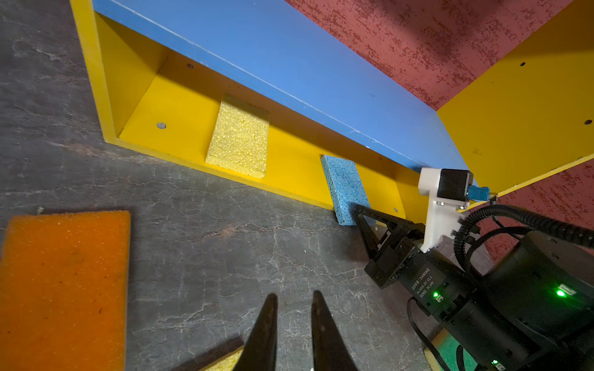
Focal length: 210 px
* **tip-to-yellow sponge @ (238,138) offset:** left 7.7 cm / up 1.1 cm / forward 22.1 cm
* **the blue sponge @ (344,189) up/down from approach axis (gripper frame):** down 7.9 cm
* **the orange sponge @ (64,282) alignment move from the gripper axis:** left 16.6 cm / down 3.8 cm
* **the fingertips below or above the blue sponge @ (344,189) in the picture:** below
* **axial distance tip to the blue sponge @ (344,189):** 24.9 cm
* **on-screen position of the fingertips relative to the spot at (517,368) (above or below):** above
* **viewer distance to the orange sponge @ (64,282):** 14.9 cm
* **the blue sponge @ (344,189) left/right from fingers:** right 8.3 cm
